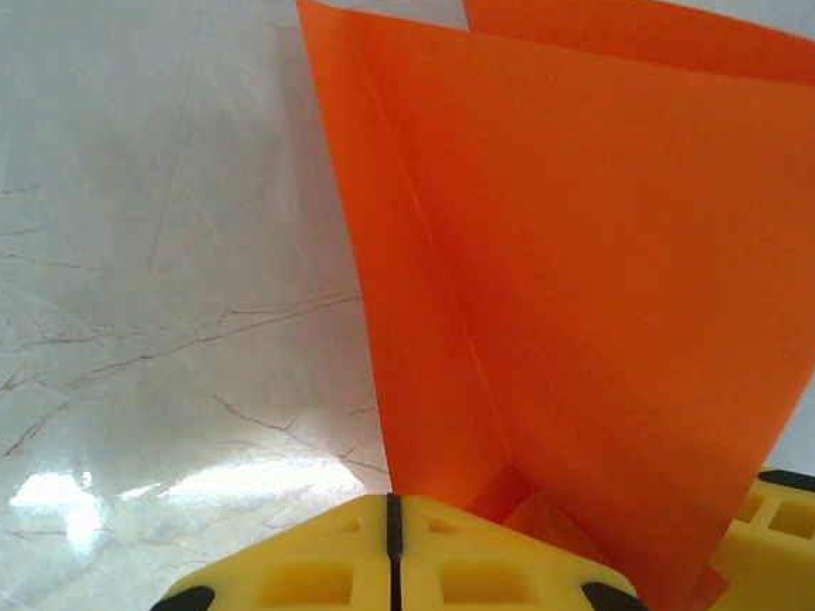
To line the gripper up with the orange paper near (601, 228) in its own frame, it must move 1.8 in up.
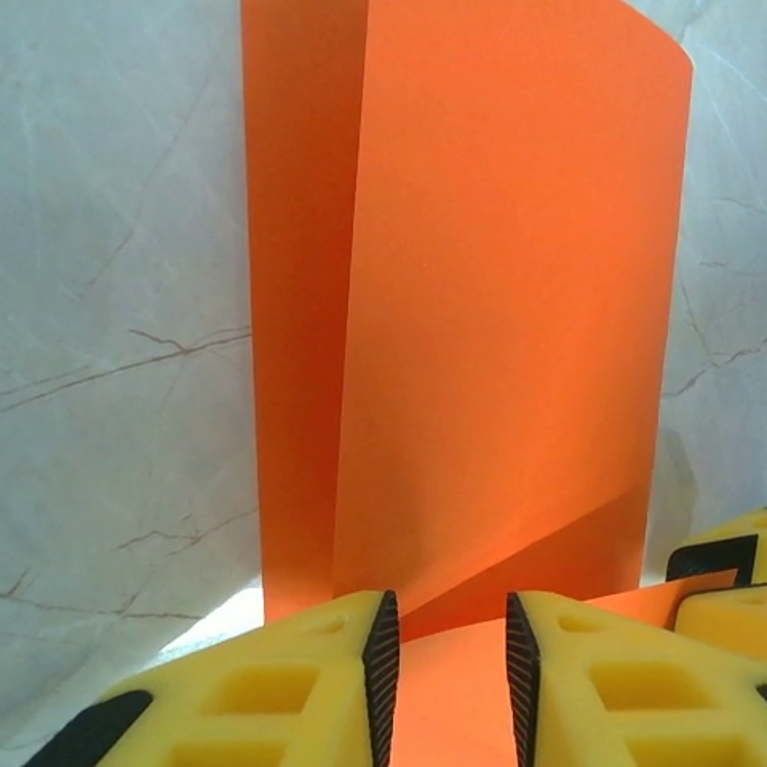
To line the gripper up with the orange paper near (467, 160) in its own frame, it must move 2.4 in up.
